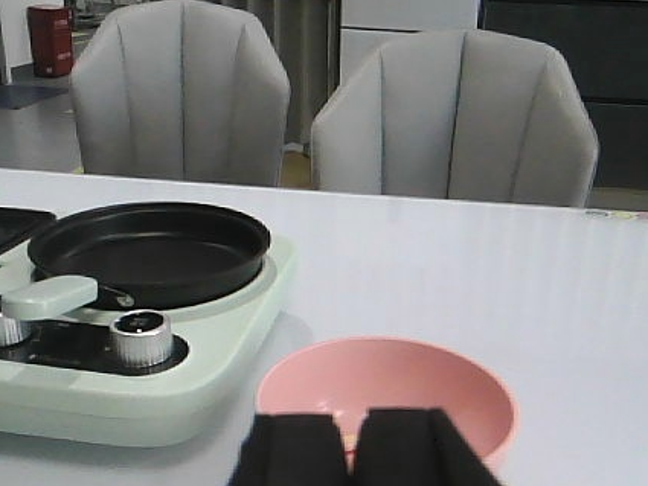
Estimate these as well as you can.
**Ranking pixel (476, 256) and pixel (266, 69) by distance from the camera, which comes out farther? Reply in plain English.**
Pixel (266, 69) is the more distant one.

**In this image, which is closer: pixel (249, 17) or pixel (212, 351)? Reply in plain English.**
The closer one is pixel (212, 351).

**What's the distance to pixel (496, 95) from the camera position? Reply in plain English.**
I'd say 1.31m.

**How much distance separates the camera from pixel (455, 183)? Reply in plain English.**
That's 1.35m.

